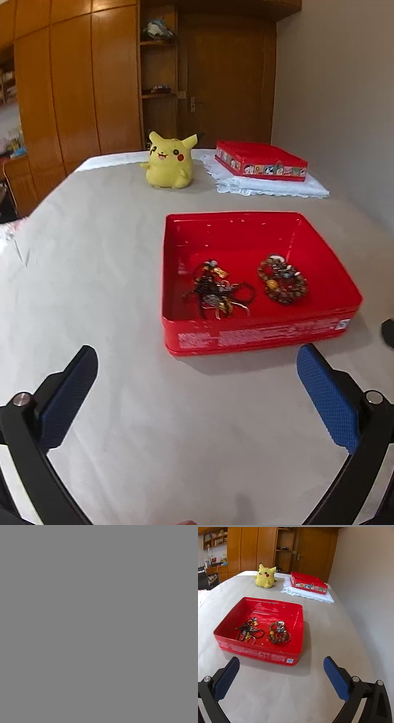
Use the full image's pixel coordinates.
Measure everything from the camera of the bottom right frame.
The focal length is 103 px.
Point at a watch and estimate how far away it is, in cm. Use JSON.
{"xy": [279, 632], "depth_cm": 34.8}
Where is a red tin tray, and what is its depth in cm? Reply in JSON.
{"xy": [257, 652], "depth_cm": 24.6}
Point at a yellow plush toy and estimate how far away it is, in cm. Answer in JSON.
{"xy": [265, 577], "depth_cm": 56.3}
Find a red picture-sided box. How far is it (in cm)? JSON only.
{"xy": [307, 584], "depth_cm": 60.2}
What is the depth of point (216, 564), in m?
1.943
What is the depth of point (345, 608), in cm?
137.0
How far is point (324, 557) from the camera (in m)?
1.884
